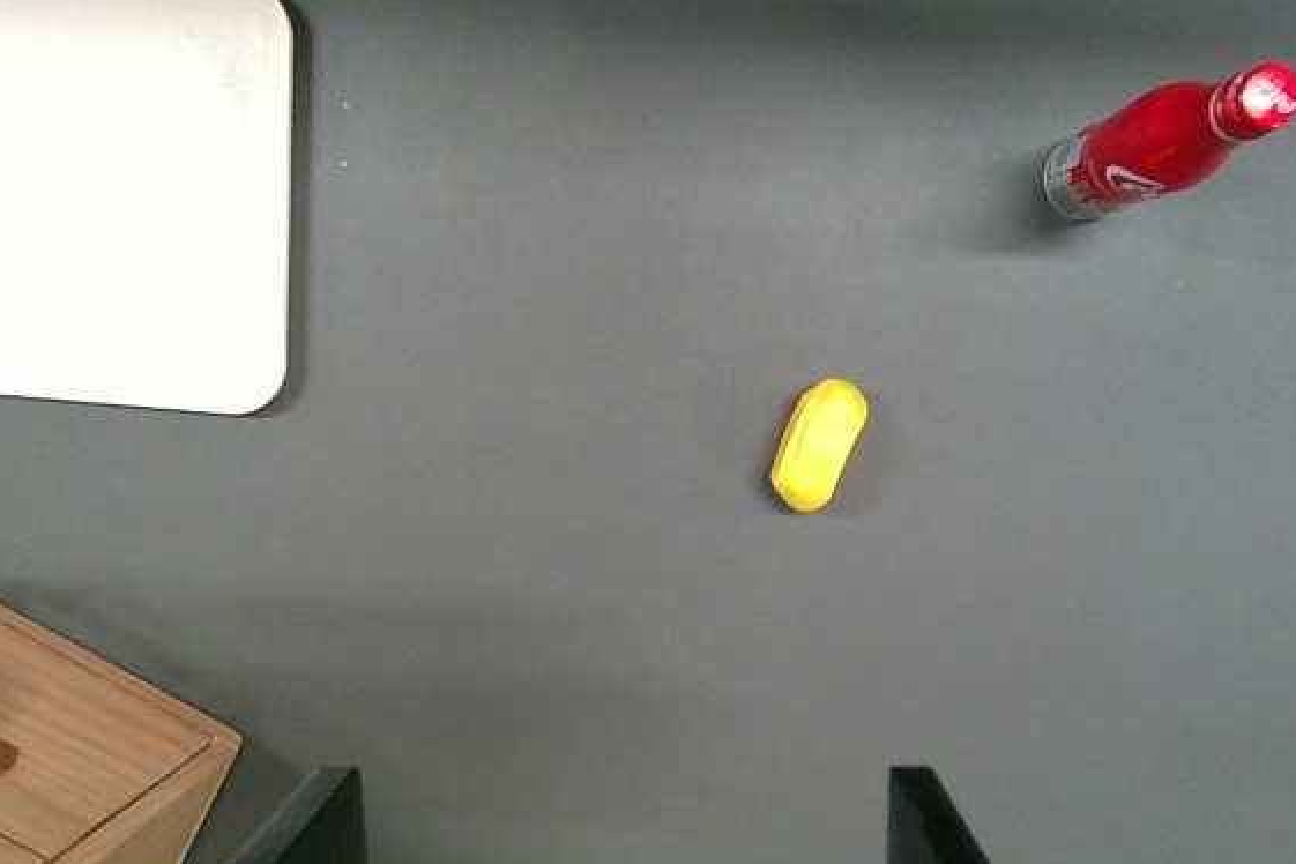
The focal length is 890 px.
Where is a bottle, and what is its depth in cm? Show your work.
Pixel: (1160, 144)
Endpoints: (1150, 91), (1197, 184)
Size in pixels = √((1197 − 1150)² + (184 − 91)²) = 104 px
True size ≈ 5.1 cm
Depth = focal length × true size ÷ size in pixels = 890 × 5.1 ÷ 104 = 43.6 cm
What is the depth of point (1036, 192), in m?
0.541
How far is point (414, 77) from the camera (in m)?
0.537
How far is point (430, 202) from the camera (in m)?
0.547
